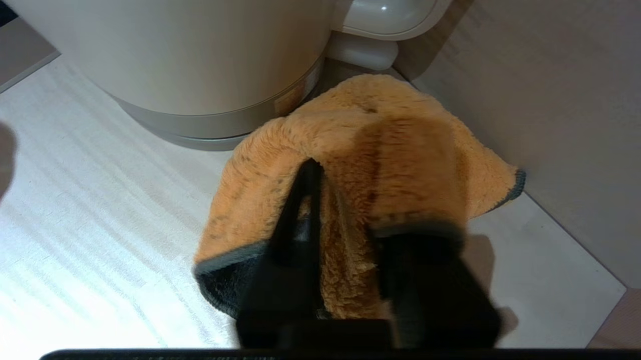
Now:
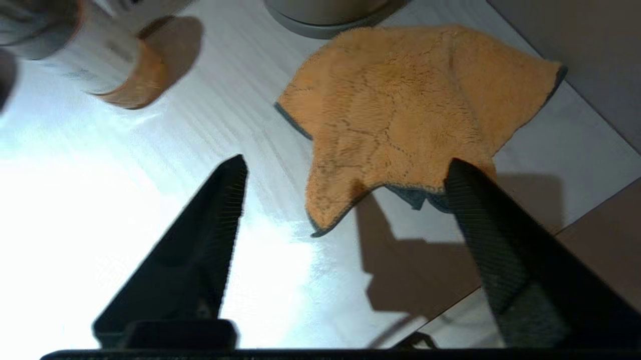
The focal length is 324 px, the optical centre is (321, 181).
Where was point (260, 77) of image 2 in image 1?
[122, 216]
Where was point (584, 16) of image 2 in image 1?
[550, 135]
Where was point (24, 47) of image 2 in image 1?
out of view
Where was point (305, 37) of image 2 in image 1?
[187, 149]
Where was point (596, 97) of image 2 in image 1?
[560, 212]
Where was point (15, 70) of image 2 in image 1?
out of view
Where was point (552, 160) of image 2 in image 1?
[527, 295]
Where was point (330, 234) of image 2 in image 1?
out of view
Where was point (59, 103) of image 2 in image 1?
out of view
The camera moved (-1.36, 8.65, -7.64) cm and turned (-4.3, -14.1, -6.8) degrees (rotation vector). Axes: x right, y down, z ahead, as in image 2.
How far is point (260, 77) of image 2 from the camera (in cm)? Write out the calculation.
Match in image 1: (122, 216)
Lens distortion: small
Without the rotation = (122, 216) rotated by (4.3, 14.1, 6.8) degrees = (218, 172)
Parallax in y = 172 − 77 = 95 px
Pixels from centre = 172 − 181 = -9 px
Depth = (focal length × move down − pixels from centre × move ahead) / parallax = (324 × 8.65 − (-9) × (-7.64)) / 95 = (2802.6 − 68.76) / 95 = 2733.84 / 95 = 28.8 cm
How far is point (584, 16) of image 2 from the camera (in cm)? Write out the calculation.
Match in image 1: (550, 135)
Lens distortion: small
Without the rotation = (550, 135) rotated by (4.3, 14.1, 6.8) degrees = (710, 135)
Parallax in x = 710 − 584 = 126 px
Pixels from centre = 710 − 321 = 389 px
Depth = (focal length × move right − pixels from centre × move ahead) / parallax = (324 × (-1.36) − 389 × (-7.64)) / 126 = (-440.64 − (-2971.96)) / 126 = 2531.32 / 126 = 20.1 cm
